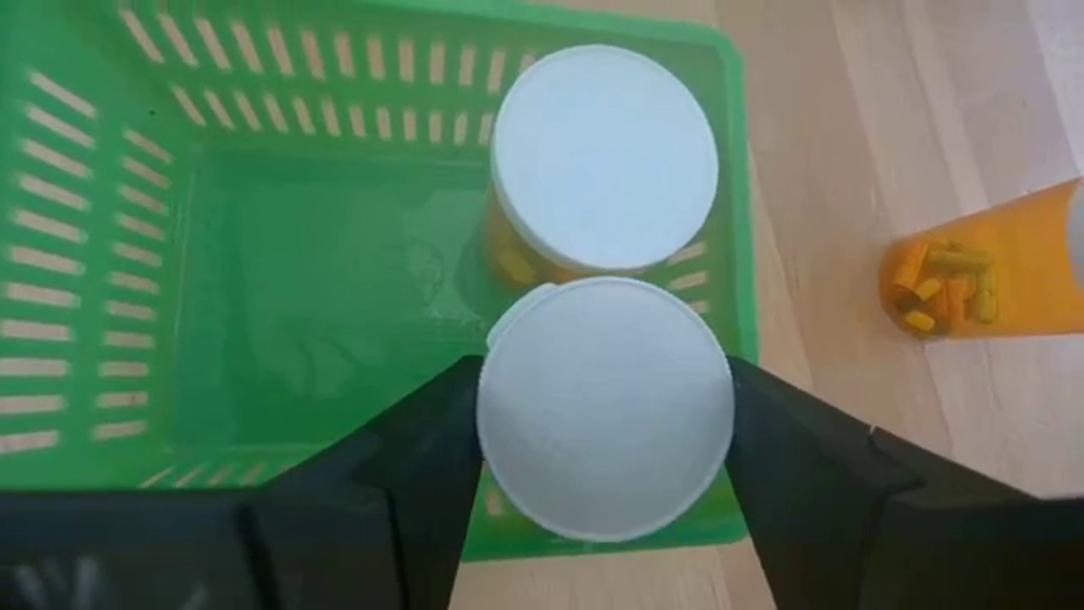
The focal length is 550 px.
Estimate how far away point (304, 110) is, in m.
0.148
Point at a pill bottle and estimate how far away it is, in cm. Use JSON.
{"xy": [979, 277], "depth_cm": 16.1}
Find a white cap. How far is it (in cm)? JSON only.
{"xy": [603, 153], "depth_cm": 10.3}
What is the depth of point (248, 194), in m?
0.153
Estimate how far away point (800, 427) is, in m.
0.075
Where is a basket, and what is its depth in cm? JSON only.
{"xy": [246, 282], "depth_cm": 15.0}
